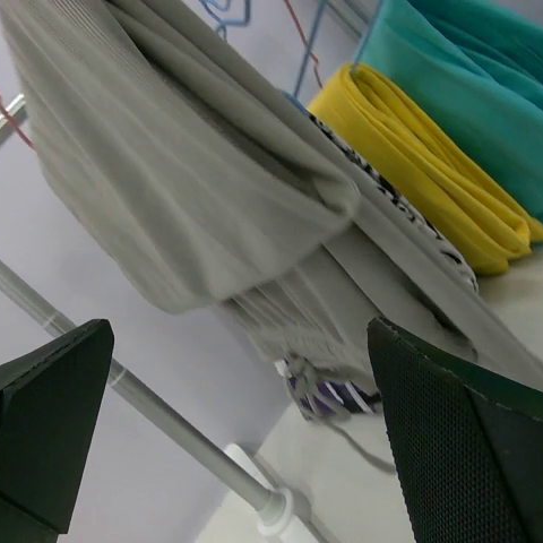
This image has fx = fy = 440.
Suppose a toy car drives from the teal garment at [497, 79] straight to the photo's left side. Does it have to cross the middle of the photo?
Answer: yes
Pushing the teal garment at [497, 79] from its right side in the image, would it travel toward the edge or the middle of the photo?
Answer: the middle
